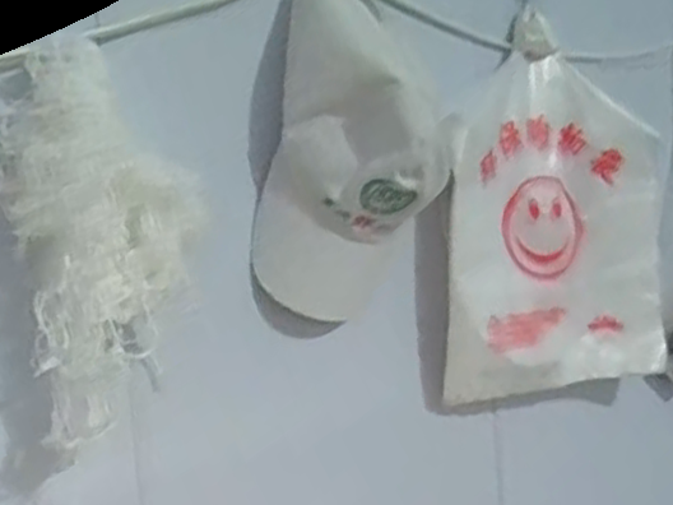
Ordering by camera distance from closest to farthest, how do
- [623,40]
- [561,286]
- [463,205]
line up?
[463,205]
[561,286]
[623,40]

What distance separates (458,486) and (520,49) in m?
0.49

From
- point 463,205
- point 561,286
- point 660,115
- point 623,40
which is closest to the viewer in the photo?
point 463,205

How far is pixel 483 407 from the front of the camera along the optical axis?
100.0 centimetres

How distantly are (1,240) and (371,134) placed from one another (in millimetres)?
306

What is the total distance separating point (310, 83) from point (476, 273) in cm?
27.3

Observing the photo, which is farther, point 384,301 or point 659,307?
point 659,307

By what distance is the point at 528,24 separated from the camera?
102.7 cm

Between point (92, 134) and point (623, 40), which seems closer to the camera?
point (92, 134)

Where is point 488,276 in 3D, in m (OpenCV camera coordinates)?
(0.159, 0.025, 0.948)

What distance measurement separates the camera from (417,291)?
93.6 centimetres

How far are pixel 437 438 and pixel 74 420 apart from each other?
1.446ft

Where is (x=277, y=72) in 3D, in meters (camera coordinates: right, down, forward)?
(-0.053, -0.161, 0.820)

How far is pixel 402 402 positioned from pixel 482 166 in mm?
265

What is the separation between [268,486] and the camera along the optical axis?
103.4cm

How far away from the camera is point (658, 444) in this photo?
1171 millimetres

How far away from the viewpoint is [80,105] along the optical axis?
66.9 cm

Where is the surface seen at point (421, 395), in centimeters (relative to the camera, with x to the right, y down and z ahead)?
(9.0, 15.2, 96.5)

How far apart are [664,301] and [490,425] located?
0.27 m

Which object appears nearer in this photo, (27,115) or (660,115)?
(27,115)

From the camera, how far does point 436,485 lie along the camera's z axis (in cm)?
100.4

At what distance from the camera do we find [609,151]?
1063 mm

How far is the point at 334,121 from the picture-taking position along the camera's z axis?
0.79 meters
